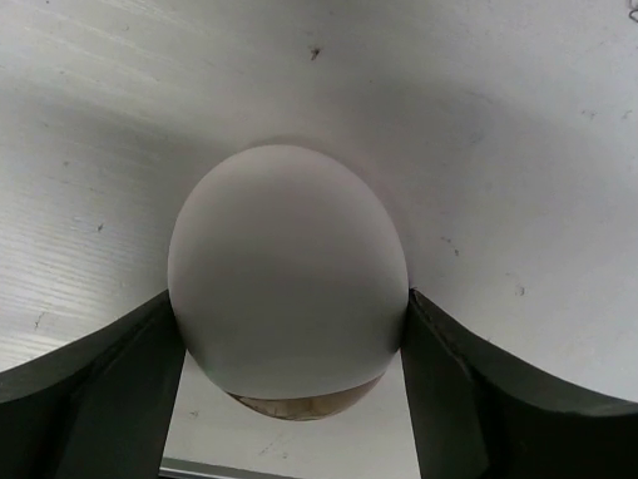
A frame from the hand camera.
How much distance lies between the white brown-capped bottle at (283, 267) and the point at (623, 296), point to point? about 4 inches
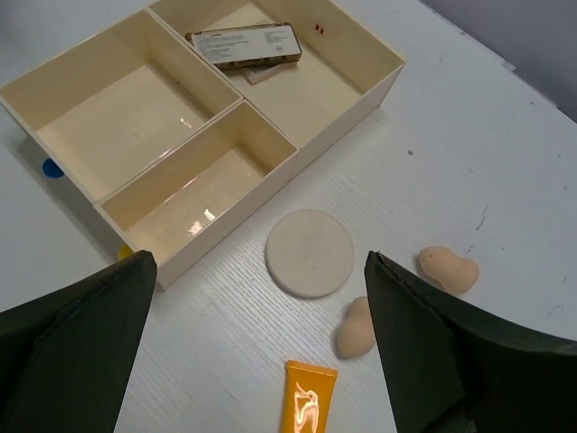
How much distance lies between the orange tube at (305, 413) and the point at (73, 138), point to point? about 14 inches
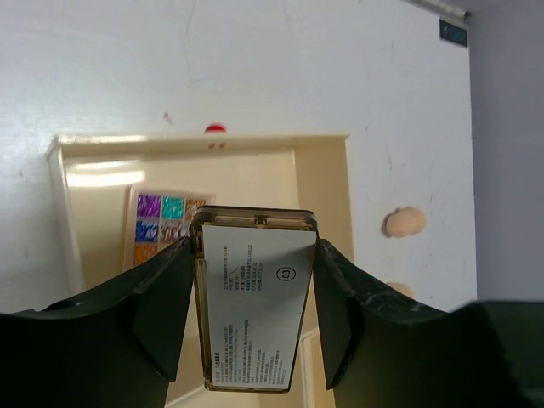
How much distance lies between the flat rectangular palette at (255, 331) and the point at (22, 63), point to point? about 9 inches
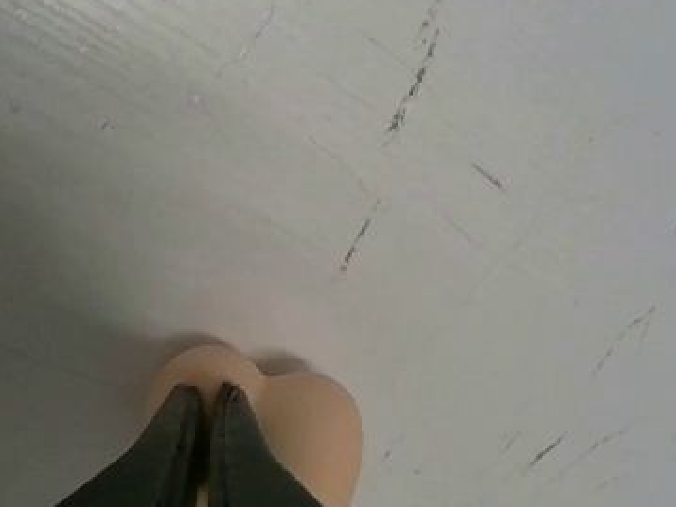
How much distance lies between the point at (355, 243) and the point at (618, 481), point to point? about 6 inches
